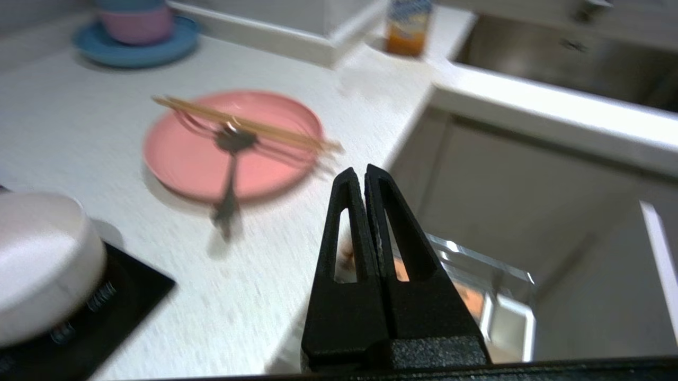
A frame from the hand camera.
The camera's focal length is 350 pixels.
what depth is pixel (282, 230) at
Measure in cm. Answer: That's 32.9cm.
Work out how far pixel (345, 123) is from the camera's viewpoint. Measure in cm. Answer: I'd say 47.1cm.
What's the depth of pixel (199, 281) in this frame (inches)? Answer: It's roughly 11.2in from the lens.
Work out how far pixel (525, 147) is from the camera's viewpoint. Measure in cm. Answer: It's roughly 59.4cm from the lens.
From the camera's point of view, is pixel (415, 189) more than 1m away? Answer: Nope
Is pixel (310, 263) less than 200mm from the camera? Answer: Nope
